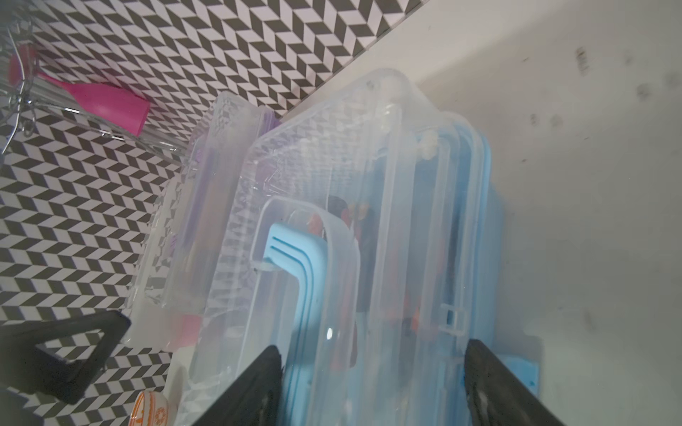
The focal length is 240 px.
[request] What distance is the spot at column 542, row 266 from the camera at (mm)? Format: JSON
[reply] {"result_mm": 146}
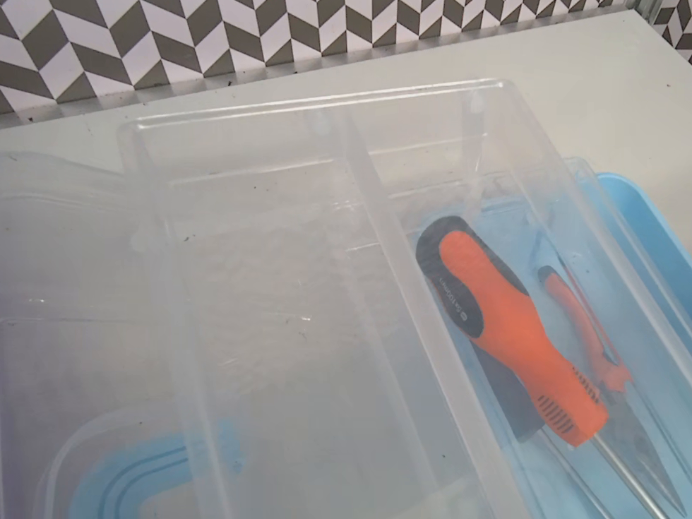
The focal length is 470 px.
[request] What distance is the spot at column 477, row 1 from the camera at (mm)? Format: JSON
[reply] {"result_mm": 495}
